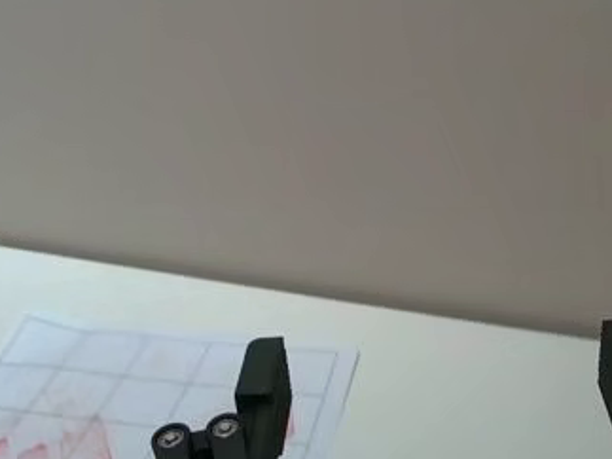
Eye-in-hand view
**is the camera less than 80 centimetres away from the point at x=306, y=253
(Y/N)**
Y

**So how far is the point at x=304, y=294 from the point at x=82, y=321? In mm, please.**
140 millimetres

